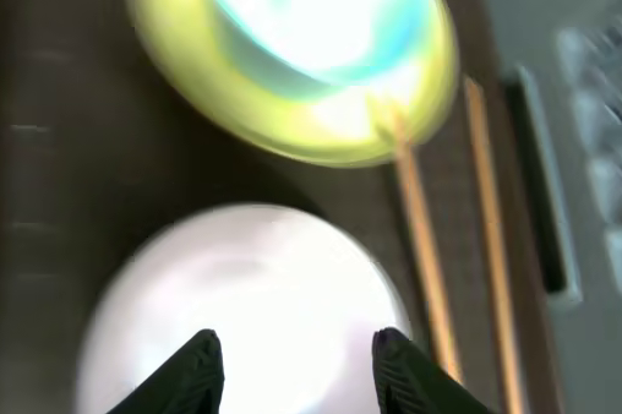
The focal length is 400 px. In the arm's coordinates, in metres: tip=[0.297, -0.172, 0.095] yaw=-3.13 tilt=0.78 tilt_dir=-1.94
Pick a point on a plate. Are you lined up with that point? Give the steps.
Plate: at (255, 273)
Spot straight below the gripper: (220, 332)
Error right in the picture ≈ 0.013 m
Error up in the picture ≈ 0.026 m
Picture right, in the arm's axes = (cos(yaw), sin(yaw)) = (cos(-3.13), sin(-3.13)) = (-1.000, -0.012)
Picture up, in the arm's axes = (-sin(yaw), cos(yaw)) = (0.012, -1.000)
Move = error right · picture right + error up · picture up = 0.013 · (-1.000, -0.012) + 0.026 · (0.012, -1.000) = (-0.013, -0.026) m
Target = tip + move = (0.297, -0.172) + (-0.013, -0.026) = (0.284, -0.198) m
Distance to move = √((-0.013)² + (-0.026)²) = 0.029 m
Lined up (within 0.02 m)? 0.029 ≥ 0.02, so no
